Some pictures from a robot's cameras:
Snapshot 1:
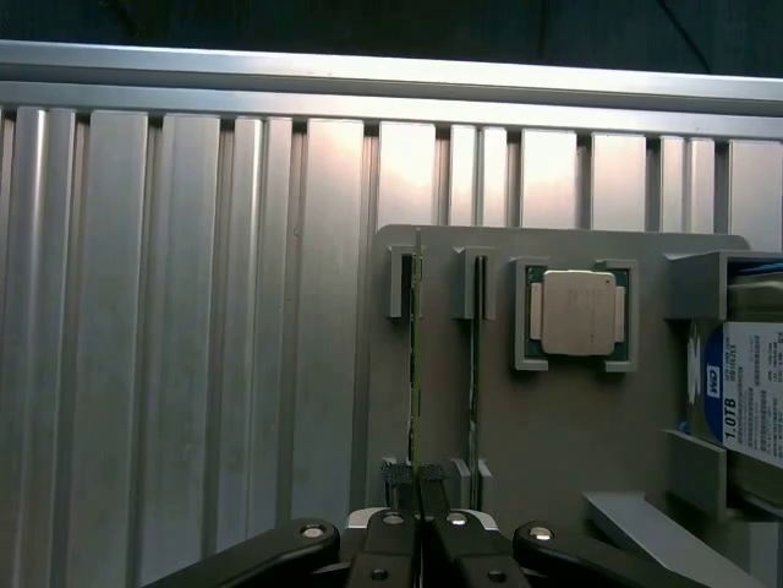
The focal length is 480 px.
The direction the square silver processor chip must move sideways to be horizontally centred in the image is left.
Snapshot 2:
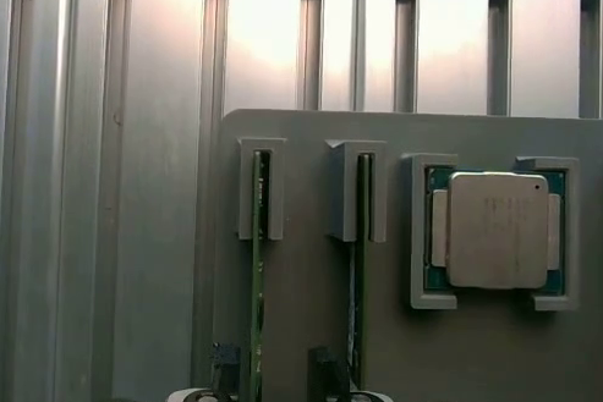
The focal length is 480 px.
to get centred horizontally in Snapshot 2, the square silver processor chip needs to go left.
